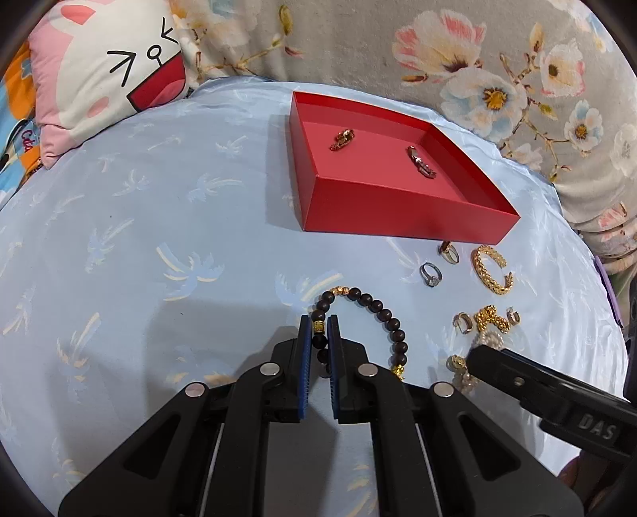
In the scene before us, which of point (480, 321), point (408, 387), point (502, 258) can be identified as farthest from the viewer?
point (502, 258)

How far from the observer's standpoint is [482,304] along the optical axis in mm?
177

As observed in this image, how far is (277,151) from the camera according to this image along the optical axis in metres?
0.256

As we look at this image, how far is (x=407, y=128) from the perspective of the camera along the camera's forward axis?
351 millimetres

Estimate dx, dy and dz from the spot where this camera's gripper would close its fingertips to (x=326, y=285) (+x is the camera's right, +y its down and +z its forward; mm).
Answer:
(5, -17, 27)

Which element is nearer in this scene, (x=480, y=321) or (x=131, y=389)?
(x=131, y=389)

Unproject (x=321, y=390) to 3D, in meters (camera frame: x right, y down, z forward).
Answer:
(0.002, 0.069, 0.114)

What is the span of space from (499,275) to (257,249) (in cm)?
23.9

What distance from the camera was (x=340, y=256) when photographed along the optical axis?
176 mm

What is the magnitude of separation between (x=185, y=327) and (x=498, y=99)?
66.8 cm

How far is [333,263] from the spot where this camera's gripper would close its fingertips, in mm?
51

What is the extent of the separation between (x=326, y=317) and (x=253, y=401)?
0.084 metres

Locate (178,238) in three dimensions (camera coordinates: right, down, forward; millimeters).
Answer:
(-99, -14, 153)

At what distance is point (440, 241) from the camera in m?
0.217

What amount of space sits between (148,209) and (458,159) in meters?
0.386

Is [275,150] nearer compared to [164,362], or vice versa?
[164,362]

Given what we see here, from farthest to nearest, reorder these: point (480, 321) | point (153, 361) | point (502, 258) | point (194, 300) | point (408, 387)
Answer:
point (502, 258) > point (480, 321) > point (194, 300) > point (153, 361) > point (408, 387)

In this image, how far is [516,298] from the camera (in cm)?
19.4

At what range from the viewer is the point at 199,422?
5.3cm

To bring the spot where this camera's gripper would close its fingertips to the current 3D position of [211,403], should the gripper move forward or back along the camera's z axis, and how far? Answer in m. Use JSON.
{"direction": "back", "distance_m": 0.065}

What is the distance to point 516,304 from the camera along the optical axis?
188mm

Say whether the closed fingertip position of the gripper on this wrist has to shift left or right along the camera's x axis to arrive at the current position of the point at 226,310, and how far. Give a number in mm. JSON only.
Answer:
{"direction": "left", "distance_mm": 52}

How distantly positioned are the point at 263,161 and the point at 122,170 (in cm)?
16.0

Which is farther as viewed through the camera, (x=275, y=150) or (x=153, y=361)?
(x=275, y=150)

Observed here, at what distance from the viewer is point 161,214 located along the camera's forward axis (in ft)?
0.531

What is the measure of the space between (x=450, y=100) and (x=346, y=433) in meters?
0.608

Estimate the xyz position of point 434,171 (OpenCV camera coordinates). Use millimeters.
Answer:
(174, -131, 322)
